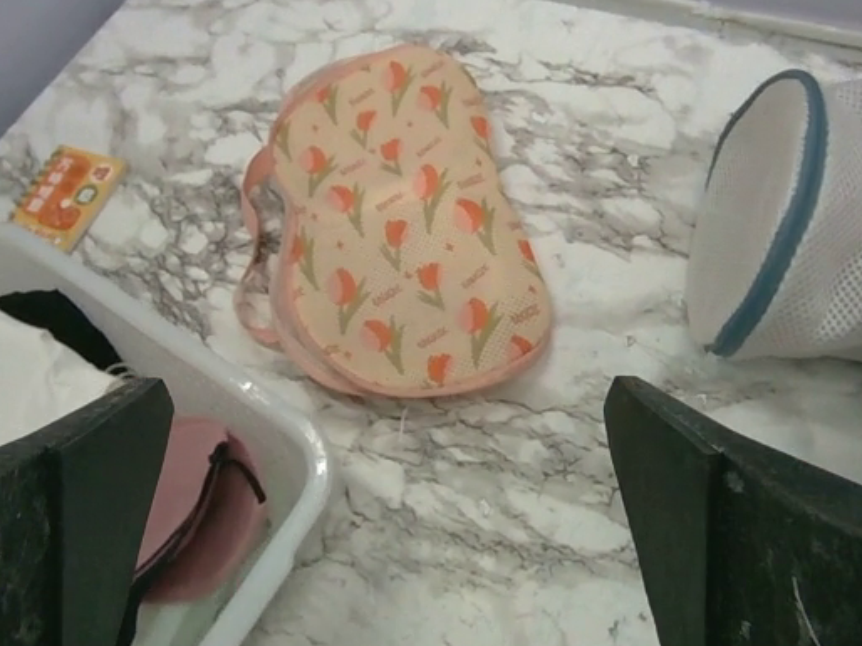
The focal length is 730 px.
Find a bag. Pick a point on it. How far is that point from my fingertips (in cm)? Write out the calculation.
Where the fingertips would meet: pixel (382, 390), depth ≈ 14.9 cm
Bag: pixel (408, 296), depth ≈ 51.5 cm
Ahead = object depth − fingertip depth = 51.5 − 14.9 = 36.6 cm
Right of the fingertips ≈ 0.1 cm
Down from the fingertips ≈ -2.1 cm
Total distance = √(ahead² + right² + down²) = √(36.6² + 0.1² + (-2.1)²) = 36.7 cm
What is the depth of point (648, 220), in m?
0.522
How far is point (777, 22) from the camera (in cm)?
58.3
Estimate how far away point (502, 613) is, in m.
0.419
